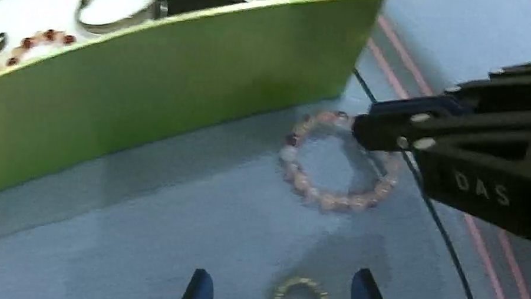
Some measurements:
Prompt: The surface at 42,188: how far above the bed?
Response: 0.0 in

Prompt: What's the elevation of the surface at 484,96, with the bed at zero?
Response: 2.4 in

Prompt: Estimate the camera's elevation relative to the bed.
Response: 6.0 in

